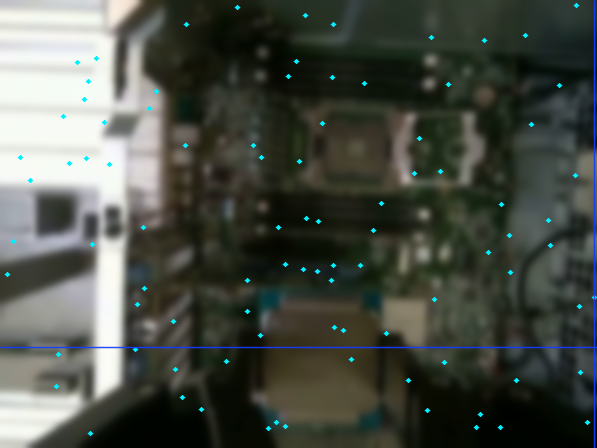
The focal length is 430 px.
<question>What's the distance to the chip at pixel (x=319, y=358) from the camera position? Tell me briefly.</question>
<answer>Approximately 15.7 cm.</answer>
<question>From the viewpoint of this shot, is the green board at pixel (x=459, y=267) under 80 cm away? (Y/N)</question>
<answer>Y</answer>
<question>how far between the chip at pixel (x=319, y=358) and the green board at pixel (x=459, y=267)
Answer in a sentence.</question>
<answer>It comes to 28.1 cm.</answer>
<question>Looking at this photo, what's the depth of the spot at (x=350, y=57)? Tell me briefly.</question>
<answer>Estimated at 38.5 cm.</answer>
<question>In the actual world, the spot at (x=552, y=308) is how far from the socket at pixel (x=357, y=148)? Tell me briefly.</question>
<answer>Estimated: 22.4 cm.</answer>
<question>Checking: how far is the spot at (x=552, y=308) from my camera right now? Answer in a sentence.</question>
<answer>It's roughly 38.2 cm from the lens.</answer>
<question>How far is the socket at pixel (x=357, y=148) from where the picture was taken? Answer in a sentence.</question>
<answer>I'd say 38.9 cm.</answer>
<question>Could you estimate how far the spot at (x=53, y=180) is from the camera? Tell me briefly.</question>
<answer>41.2 cm.</answer>
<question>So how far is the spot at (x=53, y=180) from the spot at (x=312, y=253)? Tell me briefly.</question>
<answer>approx 26.5 cm</answer>
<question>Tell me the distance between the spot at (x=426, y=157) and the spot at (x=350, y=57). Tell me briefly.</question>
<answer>Somewhere around 11.4 cm.</answer>
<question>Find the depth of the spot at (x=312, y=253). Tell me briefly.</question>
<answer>Looks like 39.5 cm.</answer>
